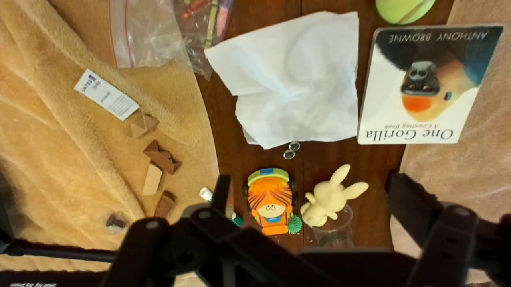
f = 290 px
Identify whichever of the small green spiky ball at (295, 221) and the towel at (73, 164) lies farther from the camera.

The small green spiky ball lies farther out.

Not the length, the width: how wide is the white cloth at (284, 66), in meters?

I'd say 0.178 m.

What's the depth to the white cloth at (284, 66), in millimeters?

It's roughly 401 mm from the lens.

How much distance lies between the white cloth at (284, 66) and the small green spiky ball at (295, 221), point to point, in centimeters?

Best guess: 31.1 cm.

